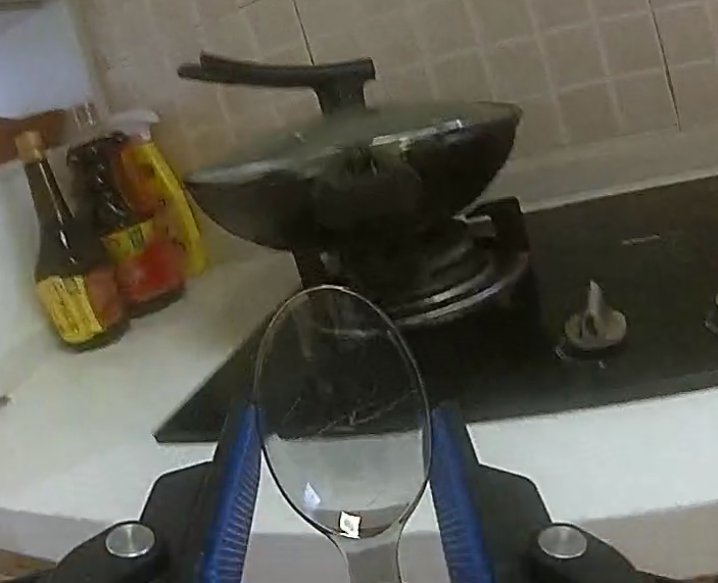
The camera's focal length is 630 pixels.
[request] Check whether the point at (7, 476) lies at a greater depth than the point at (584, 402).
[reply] Yep.
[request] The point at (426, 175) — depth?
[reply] 44.2 cm.
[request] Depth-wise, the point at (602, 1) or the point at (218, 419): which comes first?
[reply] The point at (218, 419).
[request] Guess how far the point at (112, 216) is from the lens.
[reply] 75.9 cm.
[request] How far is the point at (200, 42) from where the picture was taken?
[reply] 83.9 cm.
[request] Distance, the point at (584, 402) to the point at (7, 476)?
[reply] 43.7 cm.
